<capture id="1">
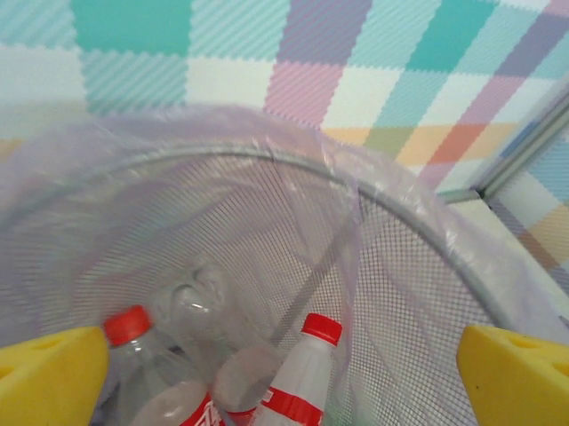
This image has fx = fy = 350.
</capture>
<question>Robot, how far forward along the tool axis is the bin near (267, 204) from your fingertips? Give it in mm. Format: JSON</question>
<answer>{"value_mm": 135}</answer>
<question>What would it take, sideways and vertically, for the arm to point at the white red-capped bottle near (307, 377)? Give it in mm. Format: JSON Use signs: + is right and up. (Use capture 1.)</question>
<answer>{"right_mm": 19, "up_mm": -141}</answer>
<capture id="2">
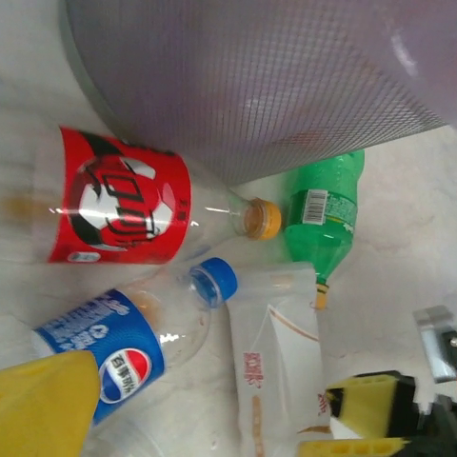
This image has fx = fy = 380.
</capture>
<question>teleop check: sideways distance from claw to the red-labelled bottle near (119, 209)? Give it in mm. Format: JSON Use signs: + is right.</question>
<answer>{"right_mm": -76}</answer>
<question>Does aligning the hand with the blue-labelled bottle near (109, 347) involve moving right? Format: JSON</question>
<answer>{"value": false}</answer>
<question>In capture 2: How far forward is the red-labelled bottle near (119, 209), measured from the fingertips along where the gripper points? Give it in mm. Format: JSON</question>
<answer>{"value_mm": 99}</answer>
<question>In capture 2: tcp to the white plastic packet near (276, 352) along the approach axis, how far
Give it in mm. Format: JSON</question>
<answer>{"value_mm": 122}</answer>
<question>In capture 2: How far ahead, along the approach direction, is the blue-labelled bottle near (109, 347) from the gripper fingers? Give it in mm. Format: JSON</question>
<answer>{"value_mm": 68}</answer>
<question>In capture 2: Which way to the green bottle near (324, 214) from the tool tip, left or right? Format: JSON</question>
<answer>{"value": "right"}</answer>
